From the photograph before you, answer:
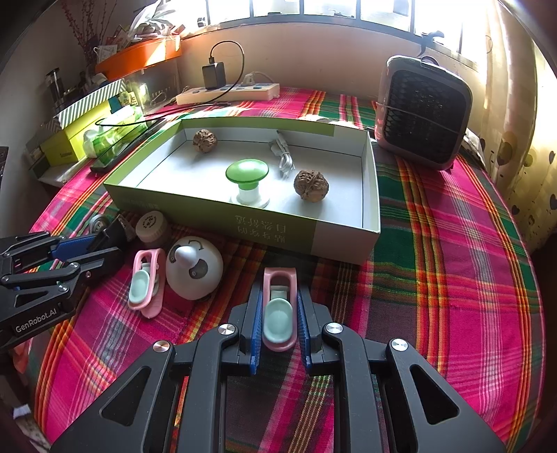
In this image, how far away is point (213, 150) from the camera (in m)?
0.24

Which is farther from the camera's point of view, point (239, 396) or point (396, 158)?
point (396, 158)

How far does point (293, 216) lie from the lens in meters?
0.12

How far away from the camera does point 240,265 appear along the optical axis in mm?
143

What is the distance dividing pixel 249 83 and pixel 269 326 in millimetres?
483

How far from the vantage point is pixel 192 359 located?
6.5cm

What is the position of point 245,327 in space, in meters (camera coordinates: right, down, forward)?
(-0.013, 0.038, 0.080)

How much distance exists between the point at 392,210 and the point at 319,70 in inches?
18.49

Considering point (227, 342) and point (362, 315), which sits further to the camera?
point (362, 315)

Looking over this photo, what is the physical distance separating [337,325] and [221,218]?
98 millimetres

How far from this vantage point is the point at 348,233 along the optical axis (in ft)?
0.38

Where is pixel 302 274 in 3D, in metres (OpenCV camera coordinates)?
(0.016, 0.026, 0.137)

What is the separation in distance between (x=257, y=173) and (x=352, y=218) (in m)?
0.08

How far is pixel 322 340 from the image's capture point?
0.08m

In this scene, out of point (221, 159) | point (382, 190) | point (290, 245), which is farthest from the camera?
point (221, 159)

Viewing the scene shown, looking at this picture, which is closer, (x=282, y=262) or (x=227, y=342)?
(x=227, y=342)

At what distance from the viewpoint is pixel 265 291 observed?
0.358ft

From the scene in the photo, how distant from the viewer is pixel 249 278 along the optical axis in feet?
0.45

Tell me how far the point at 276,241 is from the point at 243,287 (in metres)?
0.04

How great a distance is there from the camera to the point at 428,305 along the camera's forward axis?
115 millimetres

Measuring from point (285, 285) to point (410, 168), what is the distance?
21.5 centimetres

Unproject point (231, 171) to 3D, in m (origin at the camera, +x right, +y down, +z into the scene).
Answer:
(-0.035, -0.047, 0.156)

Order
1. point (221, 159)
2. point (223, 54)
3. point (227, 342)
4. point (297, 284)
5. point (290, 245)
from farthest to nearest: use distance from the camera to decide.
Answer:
point (223, 54), point (221, 159), point (290, 245), point (297, 284), point (227, 342)
